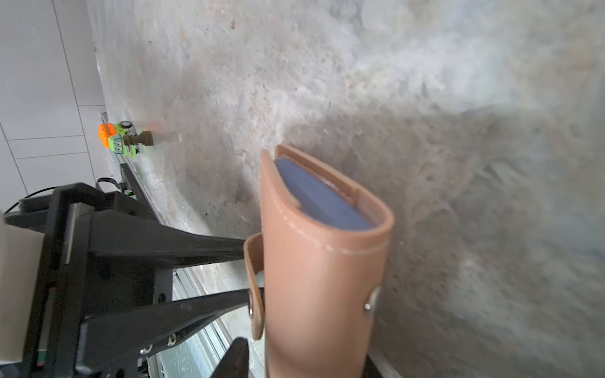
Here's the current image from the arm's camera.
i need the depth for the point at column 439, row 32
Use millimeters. 65
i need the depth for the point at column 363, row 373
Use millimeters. 73
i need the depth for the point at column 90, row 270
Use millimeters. 125
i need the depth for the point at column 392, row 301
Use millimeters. 89
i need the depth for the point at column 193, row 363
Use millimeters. 351
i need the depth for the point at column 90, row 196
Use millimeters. 151
